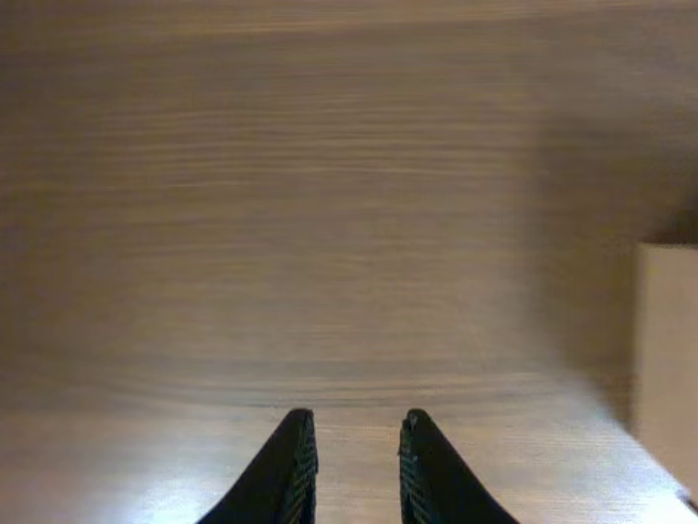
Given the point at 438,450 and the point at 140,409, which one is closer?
the point at 438,450

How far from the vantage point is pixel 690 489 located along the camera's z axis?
0.803 feet

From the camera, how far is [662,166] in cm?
30.1

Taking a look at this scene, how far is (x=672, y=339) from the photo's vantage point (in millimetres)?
269

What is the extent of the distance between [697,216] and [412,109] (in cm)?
20.1

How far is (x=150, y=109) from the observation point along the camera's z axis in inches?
13.69

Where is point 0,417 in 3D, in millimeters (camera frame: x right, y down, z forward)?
(-273, 122, 376)

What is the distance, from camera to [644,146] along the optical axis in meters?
0.302

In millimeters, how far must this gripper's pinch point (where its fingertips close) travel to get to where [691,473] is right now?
247

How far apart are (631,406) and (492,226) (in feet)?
0.509

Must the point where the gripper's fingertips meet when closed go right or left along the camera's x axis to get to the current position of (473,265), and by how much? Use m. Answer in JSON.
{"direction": "right", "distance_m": 0.083}

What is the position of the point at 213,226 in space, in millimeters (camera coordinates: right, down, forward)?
(-98, -26, 345)

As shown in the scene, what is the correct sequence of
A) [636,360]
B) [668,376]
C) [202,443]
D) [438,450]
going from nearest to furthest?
[438,450] → [668,376] → [636,360] → [202,443]

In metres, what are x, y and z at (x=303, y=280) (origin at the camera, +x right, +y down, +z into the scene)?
(-0.032, 0.013, 0.338)

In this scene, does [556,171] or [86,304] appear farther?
[86,304]

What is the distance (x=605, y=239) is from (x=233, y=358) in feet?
0.893

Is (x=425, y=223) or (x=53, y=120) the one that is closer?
(x=425, y=223)

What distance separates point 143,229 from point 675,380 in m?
0.364

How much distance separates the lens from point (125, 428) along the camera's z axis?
362 millimetres

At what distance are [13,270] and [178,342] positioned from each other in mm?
143

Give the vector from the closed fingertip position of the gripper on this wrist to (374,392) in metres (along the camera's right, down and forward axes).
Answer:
(0.016, 0.058, 0.240)

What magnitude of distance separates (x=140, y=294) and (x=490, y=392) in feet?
0.864

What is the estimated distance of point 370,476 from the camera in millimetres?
338

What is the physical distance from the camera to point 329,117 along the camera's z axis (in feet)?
1.082

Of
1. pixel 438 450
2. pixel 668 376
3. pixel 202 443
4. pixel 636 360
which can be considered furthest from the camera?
pixel 202 443

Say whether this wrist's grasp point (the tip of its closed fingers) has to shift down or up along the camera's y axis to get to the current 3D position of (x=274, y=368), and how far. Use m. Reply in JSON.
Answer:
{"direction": "down", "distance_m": 0.043}

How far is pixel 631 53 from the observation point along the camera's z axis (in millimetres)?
300
